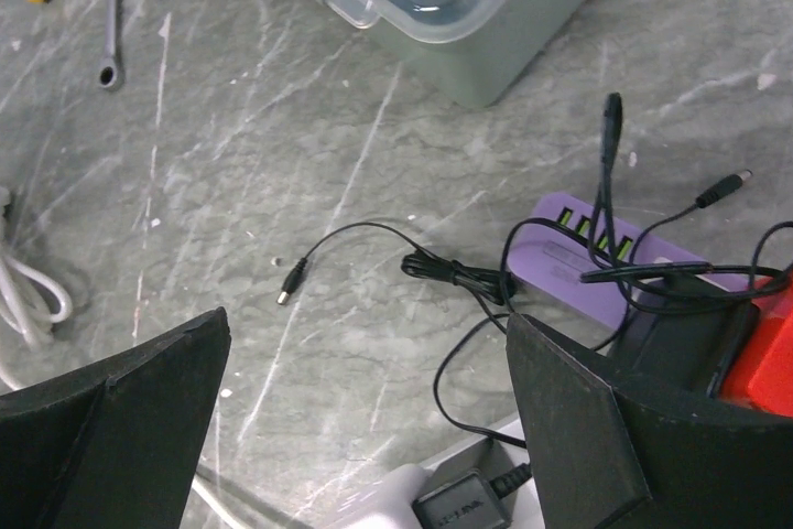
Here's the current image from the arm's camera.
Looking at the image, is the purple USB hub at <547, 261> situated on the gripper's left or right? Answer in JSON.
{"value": "right"}
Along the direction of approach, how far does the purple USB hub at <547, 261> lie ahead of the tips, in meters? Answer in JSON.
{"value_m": 0.073}
